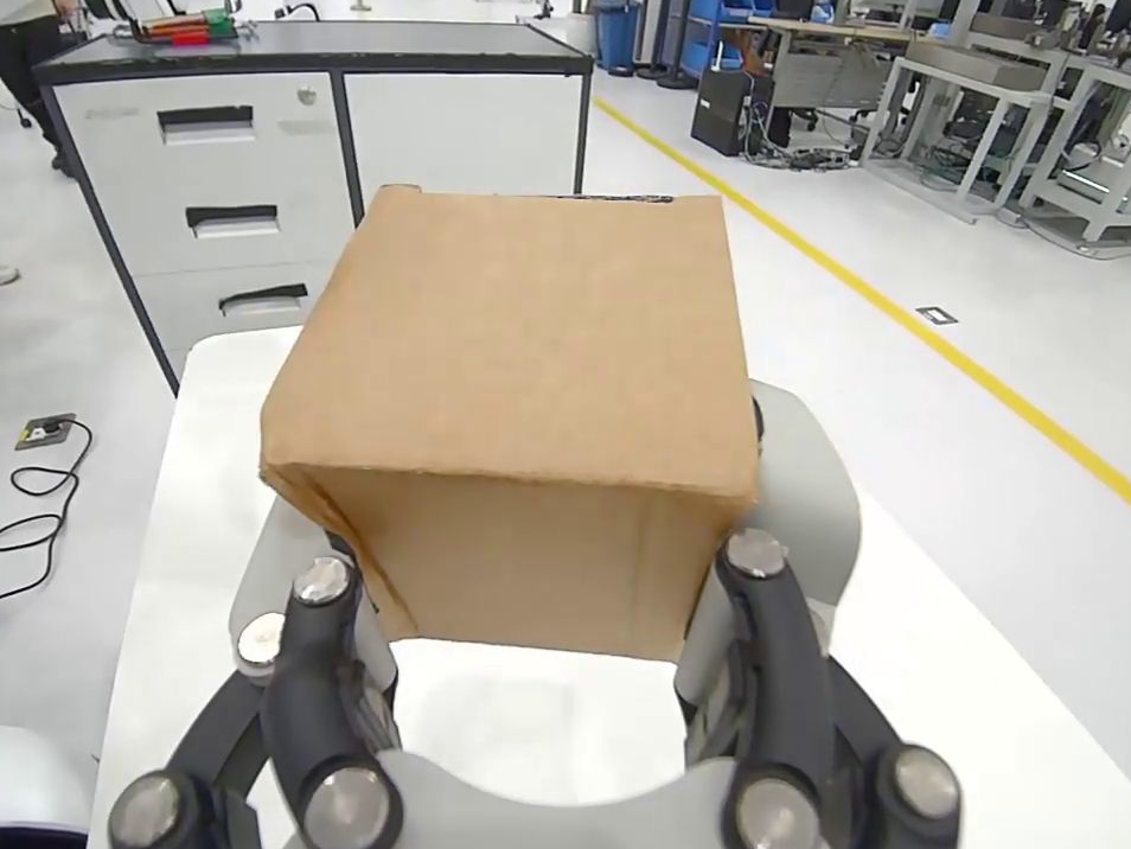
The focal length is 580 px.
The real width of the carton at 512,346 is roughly 8 centimeters.
